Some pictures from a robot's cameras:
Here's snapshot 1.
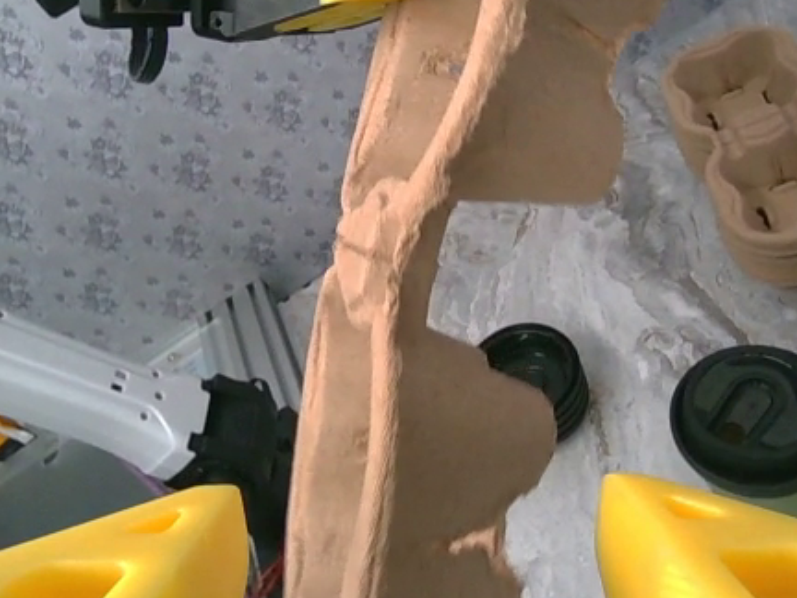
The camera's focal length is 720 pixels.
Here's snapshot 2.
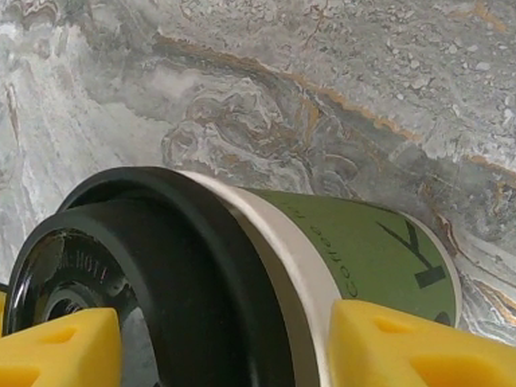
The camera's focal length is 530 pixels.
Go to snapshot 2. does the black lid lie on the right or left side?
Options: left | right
left
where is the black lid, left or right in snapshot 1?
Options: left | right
right
